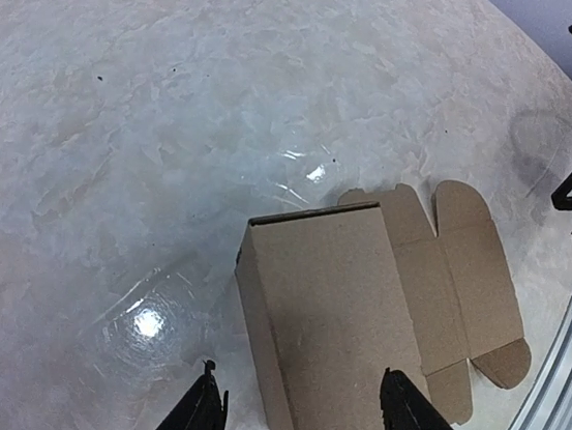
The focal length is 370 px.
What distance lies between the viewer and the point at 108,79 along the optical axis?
0.898ft

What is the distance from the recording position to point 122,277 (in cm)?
22.5

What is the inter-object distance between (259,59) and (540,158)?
322 mm

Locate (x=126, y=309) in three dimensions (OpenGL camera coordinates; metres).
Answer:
(-0.104, -0.062, -0.219)

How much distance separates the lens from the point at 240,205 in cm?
25.8

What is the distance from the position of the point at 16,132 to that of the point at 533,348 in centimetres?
48.3

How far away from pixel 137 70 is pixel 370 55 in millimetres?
224

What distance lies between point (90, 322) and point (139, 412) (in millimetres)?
66

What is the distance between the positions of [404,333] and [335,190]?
151 mm

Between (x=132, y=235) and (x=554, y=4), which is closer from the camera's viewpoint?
(x=132, y=235)

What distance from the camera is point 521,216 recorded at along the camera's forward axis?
304mm

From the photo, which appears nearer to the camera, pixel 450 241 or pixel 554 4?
pixel 450 241

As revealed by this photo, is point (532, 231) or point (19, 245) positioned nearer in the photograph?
point (19, 245)

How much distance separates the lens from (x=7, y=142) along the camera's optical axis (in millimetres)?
238

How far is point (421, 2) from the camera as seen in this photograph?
396 mm

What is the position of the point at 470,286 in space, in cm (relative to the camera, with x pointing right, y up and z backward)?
(14.9, -5.8, -26.7)

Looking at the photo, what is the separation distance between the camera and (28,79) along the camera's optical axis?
0.853 ft

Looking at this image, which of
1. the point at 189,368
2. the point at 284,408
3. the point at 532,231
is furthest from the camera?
the point at 532,231

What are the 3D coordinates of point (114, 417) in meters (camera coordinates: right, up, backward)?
(-0.111, -0.130, -0.193)

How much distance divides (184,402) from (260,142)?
0.736 ft

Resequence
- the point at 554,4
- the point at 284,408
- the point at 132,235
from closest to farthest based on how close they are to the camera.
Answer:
the point at 284,408, the point at 132,235, the point at 554,4

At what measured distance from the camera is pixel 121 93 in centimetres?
27.1

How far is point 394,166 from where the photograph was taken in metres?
0.293
